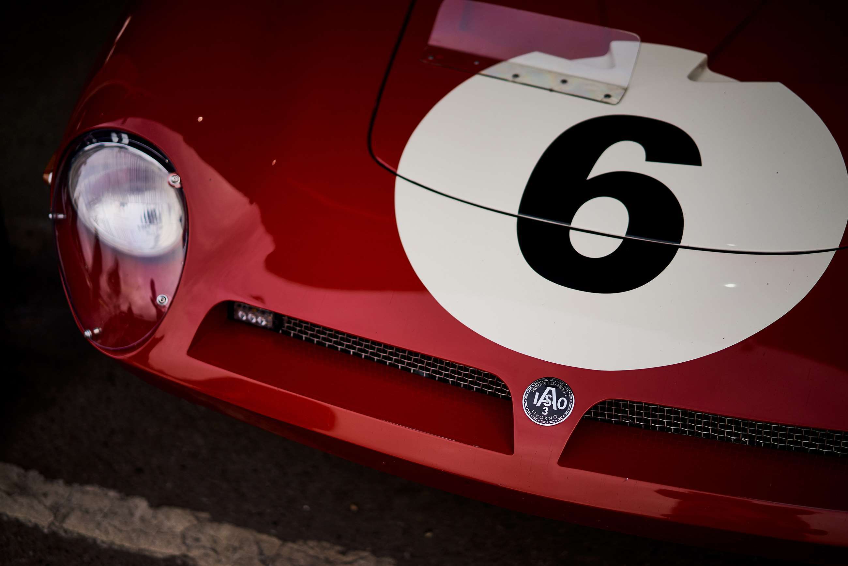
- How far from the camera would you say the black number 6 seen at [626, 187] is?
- 113.1 cm
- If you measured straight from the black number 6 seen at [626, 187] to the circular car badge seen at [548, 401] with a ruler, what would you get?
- 26.8 cm
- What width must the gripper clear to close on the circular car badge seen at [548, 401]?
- 5.5 cm
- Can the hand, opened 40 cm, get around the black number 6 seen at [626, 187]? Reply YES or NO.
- YES
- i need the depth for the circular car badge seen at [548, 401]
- 105.2 cm
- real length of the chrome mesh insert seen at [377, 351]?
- 32.3 cm
